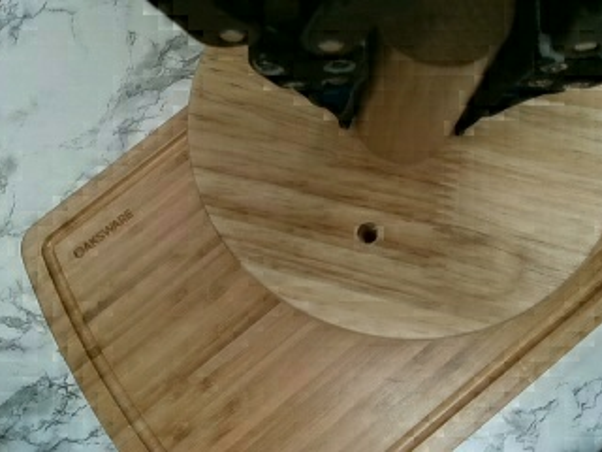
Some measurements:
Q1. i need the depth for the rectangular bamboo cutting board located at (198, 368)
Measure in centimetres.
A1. 38.3 cm

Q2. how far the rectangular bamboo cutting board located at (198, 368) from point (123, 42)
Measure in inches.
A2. 10.8 in

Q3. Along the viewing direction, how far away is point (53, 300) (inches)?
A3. 16.1 in

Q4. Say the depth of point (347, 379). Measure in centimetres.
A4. 37.0 cm

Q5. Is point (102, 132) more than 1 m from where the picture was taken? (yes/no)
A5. no

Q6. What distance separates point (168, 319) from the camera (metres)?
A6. 0.393 m

